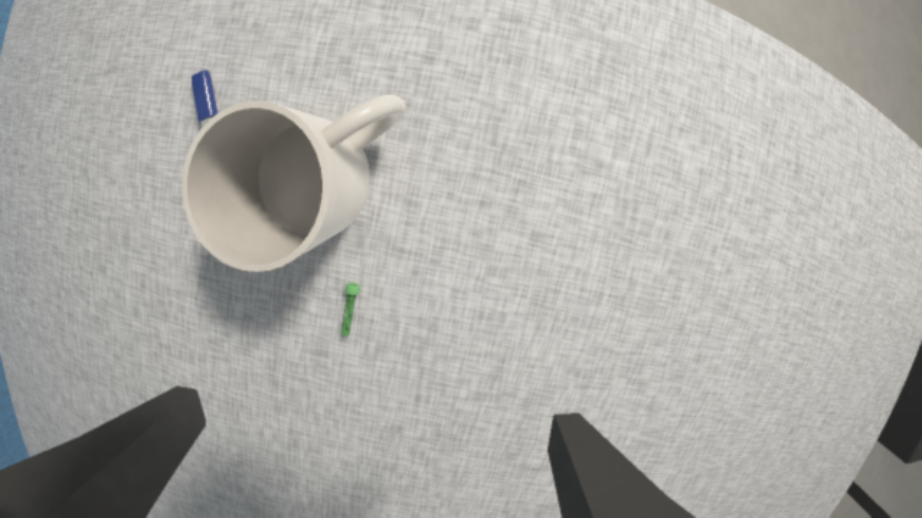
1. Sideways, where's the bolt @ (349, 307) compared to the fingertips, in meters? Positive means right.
-0.046
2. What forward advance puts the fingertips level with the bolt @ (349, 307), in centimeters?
16.0
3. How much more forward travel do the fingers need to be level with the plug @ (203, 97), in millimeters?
162
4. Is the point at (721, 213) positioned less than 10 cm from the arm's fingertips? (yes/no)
No
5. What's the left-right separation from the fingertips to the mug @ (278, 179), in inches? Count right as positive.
-3.5
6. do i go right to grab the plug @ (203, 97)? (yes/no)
No
